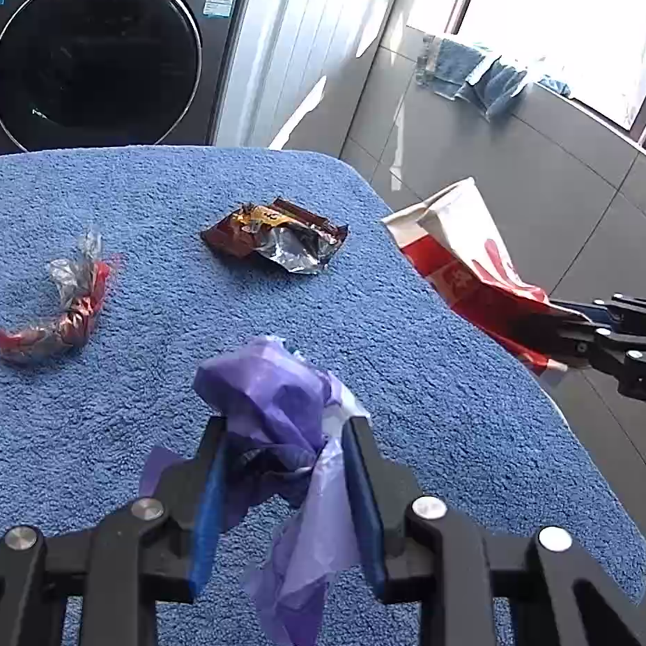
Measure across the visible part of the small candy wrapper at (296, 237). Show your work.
True span: about 9.8 cm
Opposite edges: (224, 218), (338, 249)
Span in the image = sqrt((338 - 224)^2 + (249 - 218)^2) = 118 px
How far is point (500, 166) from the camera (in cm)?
77.0
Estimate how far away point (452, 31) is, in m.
0.936
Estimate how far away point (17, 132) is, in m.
0.761
